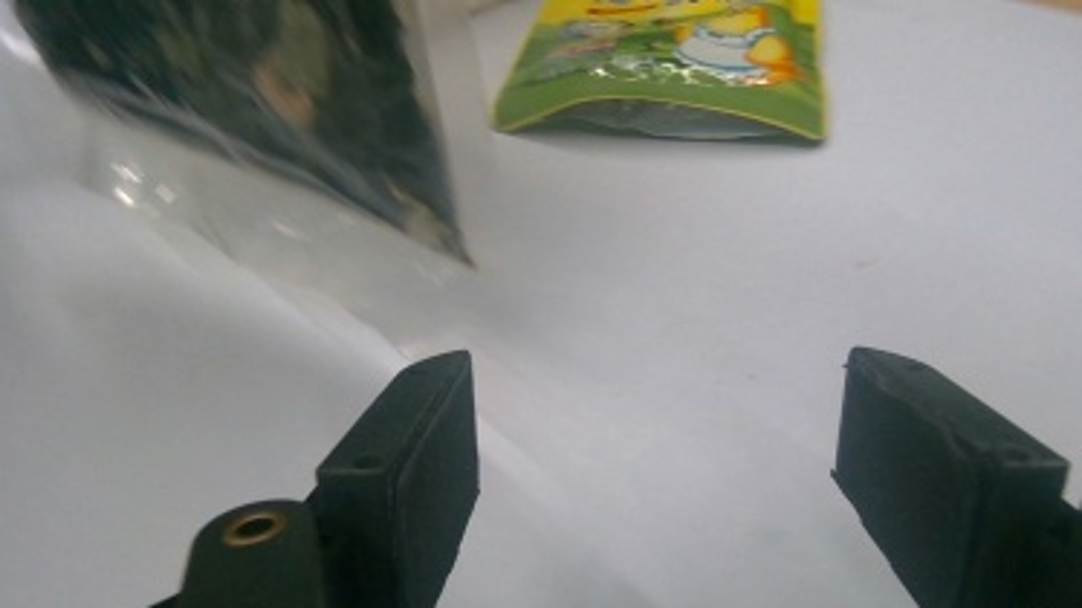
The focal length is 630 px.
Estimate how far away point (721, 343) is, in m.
0.197
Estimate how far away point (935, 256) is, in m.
0.219
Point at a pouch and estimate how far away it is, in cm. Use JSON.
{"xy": [675, 56], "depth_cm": 27.0}
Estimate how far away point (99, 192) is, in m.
0.263
